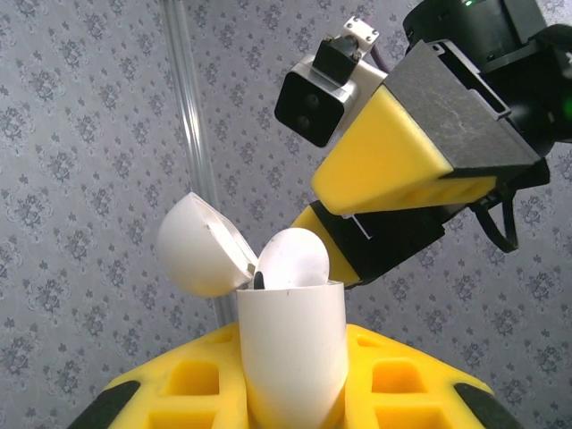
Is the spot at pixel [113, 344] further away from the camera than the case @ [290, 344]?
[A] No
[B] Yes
[B] Yes

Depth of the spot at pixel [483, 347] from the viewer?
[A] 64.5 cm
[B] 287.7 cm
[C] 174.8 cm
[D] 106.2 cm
[A] 64.5 cm

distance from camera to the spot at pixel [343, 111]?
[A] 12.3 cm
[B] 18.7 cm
[B] 18.7 cm

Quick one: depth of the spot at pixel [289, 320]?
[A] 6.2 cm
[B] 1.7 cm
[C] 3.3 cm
[A] 6.2 cm

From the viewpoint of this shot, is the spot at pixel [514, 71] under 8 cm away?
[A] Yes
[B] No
[B] No

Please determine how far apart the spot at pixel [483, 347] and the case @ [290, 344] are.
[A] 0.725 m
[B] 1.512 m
[A] 0.725 m

